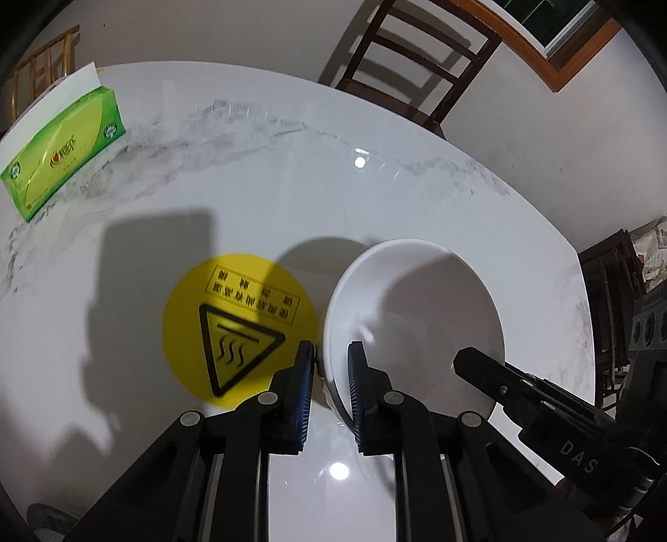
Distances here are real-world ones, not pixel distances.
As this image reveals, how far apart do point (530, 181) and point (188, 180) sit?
140.0cm

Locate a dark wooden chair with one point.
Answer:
[417,58]

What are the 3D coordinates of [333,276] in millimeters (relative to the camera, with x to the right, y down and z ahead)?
(1, -5, 179)

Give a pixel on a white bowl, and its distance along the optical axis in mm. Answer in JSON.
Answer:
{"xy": [417, 317], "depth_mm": 170}

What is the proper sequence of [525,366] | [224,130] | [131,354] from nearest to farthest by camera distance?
1. [131,354]
2. [224,130]
3. [525,366]

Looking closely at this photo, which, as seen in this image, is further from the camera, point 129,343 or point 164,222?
point 164,222

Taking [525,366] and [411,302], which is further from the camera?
[525,366]

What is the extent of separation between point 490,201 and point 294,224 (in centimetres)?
29.1

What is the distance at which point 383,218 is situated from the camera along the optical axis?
21.5 cm

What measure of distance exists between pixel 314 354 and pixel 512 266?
0.951 ft

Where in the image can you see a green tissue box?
[63,150]

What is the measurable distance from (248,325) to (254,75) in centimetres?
31.8

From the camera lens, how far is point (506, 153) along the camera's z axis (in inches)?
32.51

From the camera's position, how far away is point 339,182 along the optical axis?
8.39 inches

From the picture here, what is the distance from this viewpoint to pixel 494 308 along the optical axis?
136 millimetres

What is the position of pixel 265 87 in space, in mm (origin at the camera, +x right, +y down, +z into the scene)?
(-81, -239, 237)

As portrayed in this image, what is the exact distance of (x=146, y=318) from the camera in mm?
127

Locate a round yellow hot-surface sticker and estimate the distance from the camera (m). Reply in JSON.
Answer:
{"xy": [234, 329], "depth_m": 0.145}

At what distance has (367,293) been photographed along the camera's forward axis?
0.154 meters

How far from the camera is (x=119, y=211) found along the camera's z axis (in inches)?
5.47

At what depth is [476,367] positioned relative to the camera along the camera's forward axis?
0.125m
